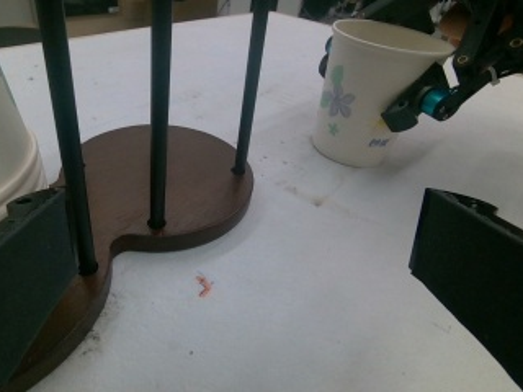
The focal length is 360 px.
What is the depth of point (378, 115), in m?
0.220
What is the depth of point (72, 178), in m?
0.111
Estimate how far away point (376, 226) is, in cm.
19.8
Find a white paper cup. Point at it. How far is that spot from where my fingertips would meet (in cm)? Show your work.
Where the fingertips would meet: pixel (241, 219), depth ~ 11.4 cm
White paper cup: pixel (383, 53), depth ~ 19.5 cm
Ahead = object depth - fingertip depth = 19.5 - 11.4 = 8.1 cm
Right of the fingertips ~ 8.6 cm
Down from the fingertips ~ -8.6 cm
Distance = sqrt(ahead**2 + right**2 + down**2) = sqrt(8.1**2 + 8.6**2 + (-8.6)**2) = 14.6 cm
